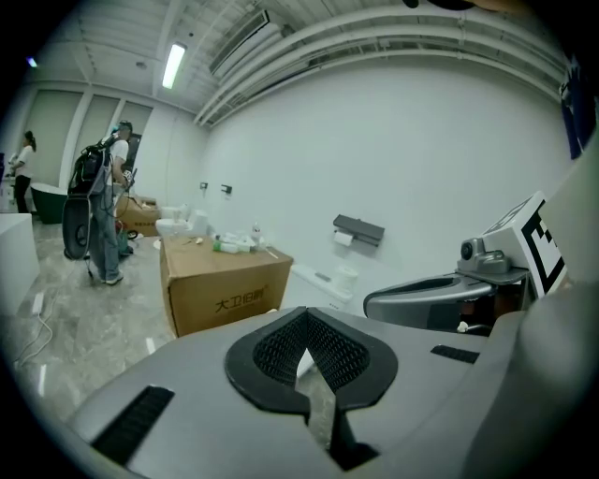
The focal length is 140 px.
depth of point column 172, row 218
Don't use digits.
One hundred fifty-two centimetres
From where this photo was taken, how far away is point column 198, row 195? Don't use digits.
Two hundred forty-nine centimetres
is point column 368, row 223 further away than 100 centimetres from cam
Nope
From the camera's point of view, which is nearer: point column 209, row 220 or point column 403, row 166?
Point column 403, row 166
